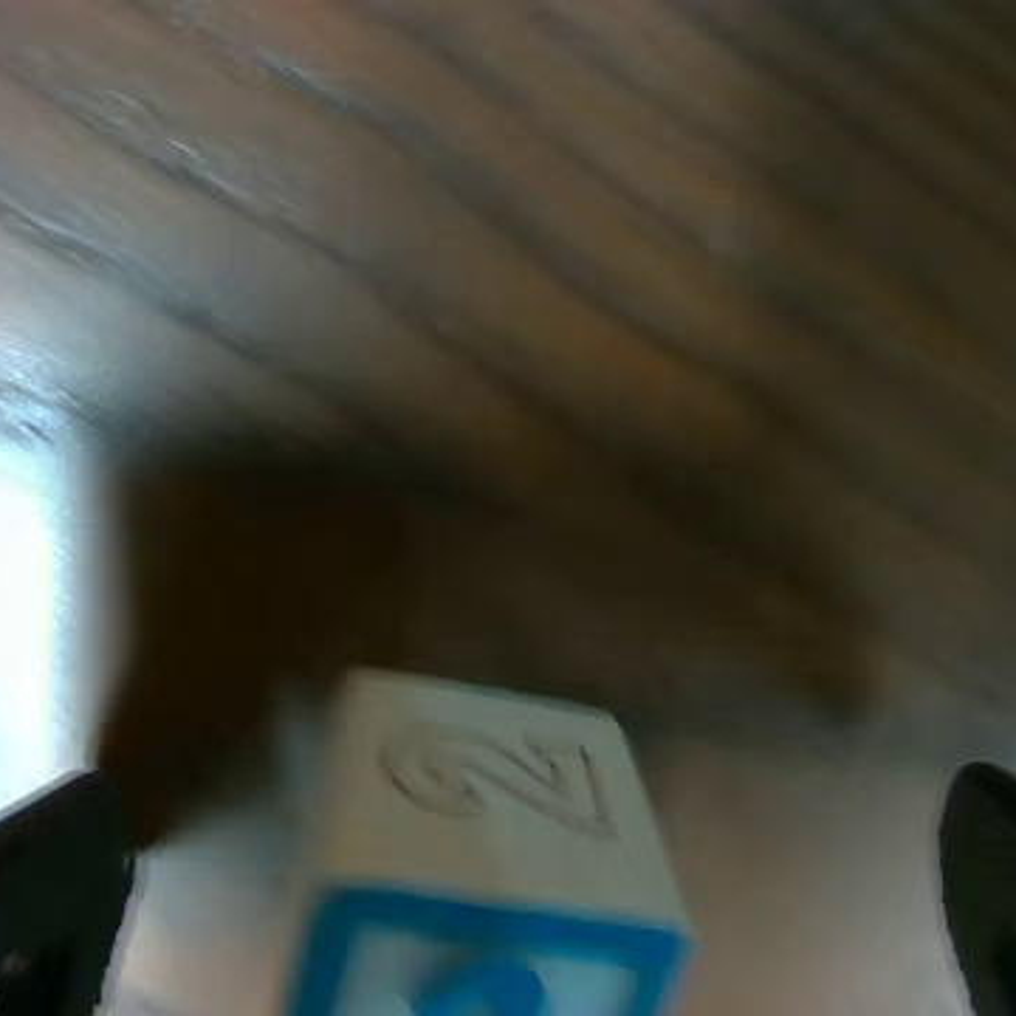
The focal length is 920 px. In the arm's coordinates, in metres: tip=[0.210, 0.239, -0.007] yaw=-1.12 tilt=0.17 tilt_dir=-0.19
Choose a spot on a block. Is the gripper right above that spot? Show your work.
Block: at (492, 893)
Spot straight below the gripper: (511, 801)
Gap right in the picture ≈ -0.005 m
Gap up in the picture ≈ 0.013 m, after correcting for the viewing angle (in raw pixels, the point is below the landing spot)
Picture right, in the arm's axes = (cos(yaw), sin(yaw)) = (cos(-1.12), sin(-1.12)) = (0.436, -0.900)
Picture up, in the arm's axes = (-sin(yaw), cos(yaw)) = (0.900, 0.436)
Move = gap right × picture right + gap up × picture up = -0.005 × (0.436, -0.900) + 0.013 × (0.900, 0.436) = (0.010, 0.010) m
Goal = tip + move = (0.210, 0.239) + (0.010, 0.010) = (0.220, 0.249) m
Length of the move = √(0.010² + 0.010²) = 0.014 m
Lined up (within 0.02 m)? 0.014 < 0.02, so yes
